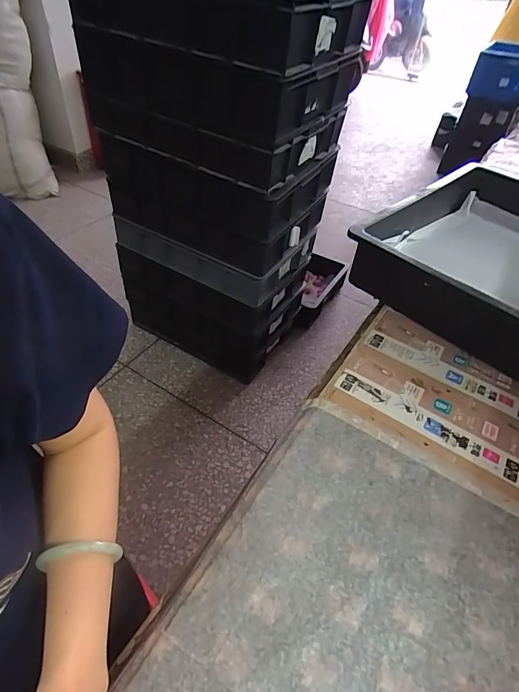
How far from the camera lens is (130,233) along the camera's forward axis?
135.7 centimetres

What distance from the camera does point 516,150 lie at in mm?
1265

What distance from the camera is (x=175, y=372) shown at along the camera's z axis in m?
1.50

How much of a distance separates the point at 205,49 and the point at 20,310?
919 mm

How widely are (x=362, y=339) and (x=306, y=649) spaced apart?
0.37 metres

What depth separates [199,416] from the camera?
4.413 ft

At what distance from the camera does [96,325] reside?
285 mm

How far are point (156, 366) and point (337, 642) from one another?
1314 millimetres

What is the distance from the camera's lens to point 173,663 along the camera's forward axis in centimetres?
26.6

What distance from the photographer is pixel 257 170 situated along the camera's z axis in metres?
0.95

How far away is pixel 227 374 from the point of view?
1.52 m

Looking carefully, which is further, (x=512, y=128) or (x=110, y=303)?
(x=512, y=128)

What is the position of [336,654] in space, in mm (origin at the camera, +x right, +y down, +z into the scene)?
(58, 235, 286)

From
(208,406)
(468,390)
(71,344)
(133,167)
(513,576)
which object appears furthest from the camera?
(208,406)

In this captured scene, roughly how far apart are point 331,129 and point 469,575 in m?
1.14

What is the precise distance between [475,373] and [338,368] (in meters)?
0.19

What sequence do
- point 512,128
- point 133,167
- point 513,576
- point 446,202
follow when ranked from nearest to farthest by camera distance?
point 513,576, point 446,202, point 133,167, point 512,128

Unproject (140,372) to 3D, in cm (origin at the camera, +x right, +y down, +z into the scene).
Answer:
(-47.8, 10.8, 148.8)

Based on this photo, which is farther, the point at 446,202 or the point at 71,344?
the point at 446,202

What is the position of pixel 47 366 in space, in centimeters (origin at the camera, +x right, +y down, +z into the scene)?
(-13.8, 1.3, 23.8)

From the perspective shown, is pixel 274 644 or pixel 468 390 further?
pixel 468 390

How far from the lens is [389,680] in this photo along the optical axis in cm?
28.1

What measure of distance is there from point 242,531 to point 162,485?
2.920 feet
